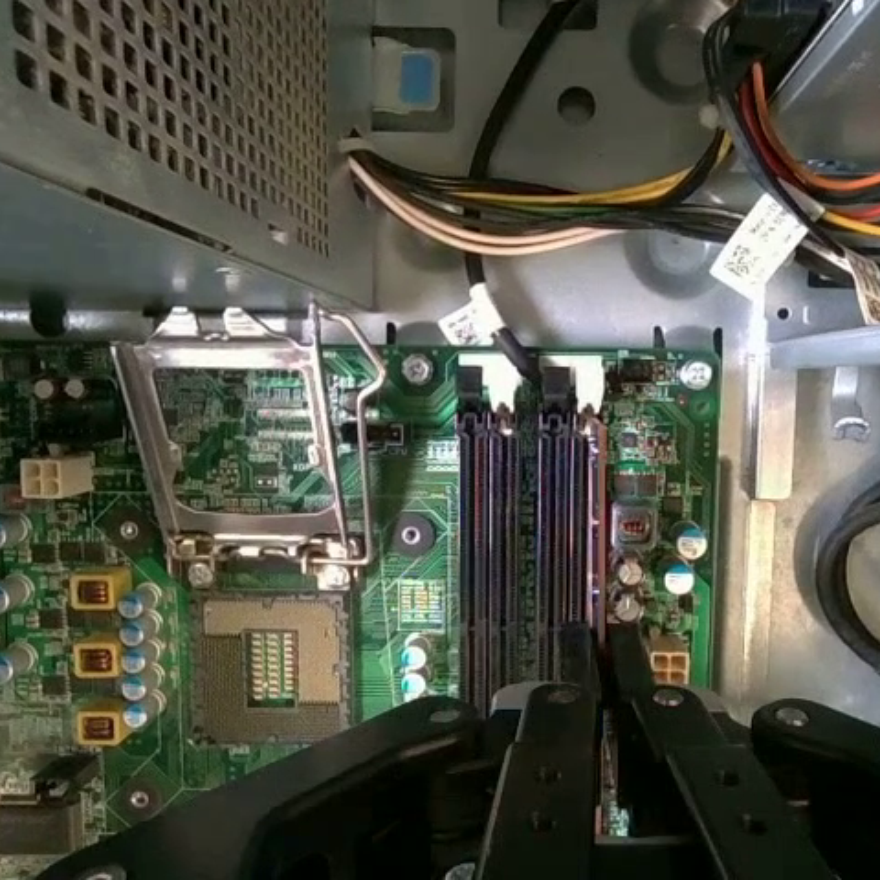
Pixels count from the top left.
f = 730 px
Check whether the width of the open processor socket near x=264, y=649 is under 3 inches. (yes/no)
Yes.

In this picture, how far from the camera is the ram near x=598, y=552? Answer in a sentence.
Seen from the camera, the ram near x=598, y=552 lies at a depth of 7.2 inches.

